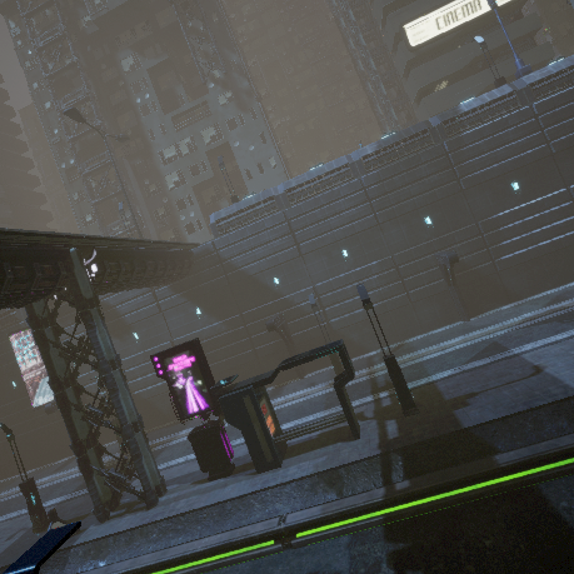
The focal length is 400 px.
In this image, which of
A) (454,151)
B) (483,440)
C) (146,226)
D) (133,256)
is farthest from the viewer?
(146,226)

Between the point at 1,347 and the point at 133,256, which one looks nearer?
the point at 133,256

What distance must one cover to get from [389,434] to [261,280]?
16574 mm

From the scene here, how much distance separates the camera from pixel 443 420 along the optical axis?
15489 millimetres

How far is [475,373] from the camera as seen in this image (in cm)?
1859

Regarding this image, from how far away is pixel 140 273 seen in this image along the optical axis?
2350cm

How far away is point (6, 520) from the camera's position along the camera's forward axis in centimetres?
2385

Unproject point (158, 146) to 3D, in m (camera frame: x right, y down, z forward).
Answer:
(-15.10, -16.47, 45.33)

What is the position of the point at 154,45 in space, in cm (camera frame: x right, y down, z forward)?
(-1554, -2830, 4445)

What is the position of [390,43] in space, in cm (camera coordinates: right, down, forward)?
(1085, -2560, 4035)

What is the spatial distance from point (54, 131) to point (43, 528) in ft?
146

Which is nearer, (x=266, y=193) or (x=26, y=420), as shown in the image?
(x=266, y=193)

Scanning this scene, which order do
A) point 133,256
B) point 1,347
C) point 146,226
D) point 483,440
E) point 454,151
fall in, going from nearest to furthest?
point 483,440, point 133,256, point 454,151, point 1,347, point 146,226

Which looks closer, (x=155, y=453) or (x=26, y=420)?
(x=155, y=453)

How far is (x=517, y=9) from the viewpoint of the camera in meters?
37.2

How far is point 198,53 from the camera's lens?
43.7 metres

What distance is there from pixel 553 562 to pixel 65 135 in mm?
52261

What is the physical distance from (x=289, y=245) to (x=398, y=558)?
68.9 ft

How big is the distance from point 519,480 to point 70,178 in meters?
52.8

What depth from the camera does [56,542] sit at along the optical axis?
3.48m

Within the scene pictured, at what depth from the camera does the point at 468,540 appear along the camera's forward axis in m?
11.2

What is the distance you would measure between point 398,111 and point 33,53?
45261 millimetres

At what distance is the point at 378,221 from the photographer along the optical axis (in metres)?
28.8
